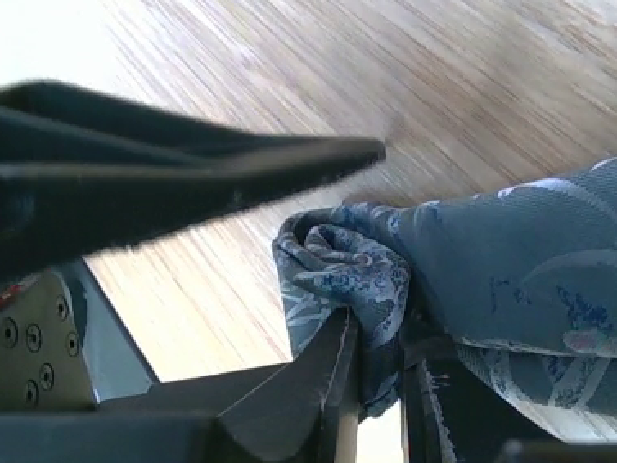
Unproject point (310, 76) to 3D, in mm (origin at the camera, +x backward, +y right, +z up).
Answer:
(-164, 1, 39)

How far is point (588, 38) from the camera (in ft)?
0.324

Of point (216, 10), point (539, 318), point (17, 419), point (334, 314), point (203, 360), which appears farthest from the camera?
point (203, 360)

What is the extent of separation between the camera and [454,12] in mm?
120

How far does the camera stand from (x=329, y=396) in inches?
3.53

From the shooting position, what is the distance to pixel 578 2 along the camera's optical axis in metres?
0.098

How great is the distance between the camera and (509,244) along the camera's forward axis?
0.371 feet

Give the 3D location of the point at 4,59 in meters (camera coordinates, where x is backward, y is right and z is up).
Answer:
(-0.423, -0.186, 0.106)

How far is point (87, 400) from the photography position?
167mm

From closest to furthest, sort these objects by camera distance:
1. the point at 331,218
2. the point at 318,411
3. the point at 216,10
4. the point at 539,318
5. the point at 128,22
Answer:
the point at 318,411 < the point at 539,318 < the point at 331,218 < the point at 216,10 < the point at 128,22

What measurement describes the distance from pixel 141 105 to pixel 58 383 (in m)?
0.067

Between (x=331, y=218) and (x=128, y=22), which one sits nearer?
(x=331, y=218)

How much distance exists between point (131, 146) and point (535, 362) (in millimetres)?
87

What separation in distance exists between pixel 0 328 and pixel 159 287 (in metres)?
0.172

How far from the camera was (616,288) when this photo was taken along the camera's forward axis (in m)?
0.096

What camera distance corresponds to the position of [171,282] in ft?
0.965

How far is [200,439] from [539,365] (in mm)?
95

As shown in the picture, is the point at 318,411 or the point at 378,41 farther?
the point at 378,41

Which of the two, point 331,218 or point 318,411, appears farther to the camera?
point 331,218

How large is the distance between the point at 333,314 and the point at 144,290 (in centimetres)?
21.3

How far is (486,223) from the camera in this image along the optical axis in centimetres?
11.7

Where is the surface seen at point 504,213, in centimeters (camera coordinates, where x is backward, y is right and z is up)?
(-11.3, 3.6, 0.3)

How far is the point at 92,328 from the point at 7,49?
17.6 centimetres
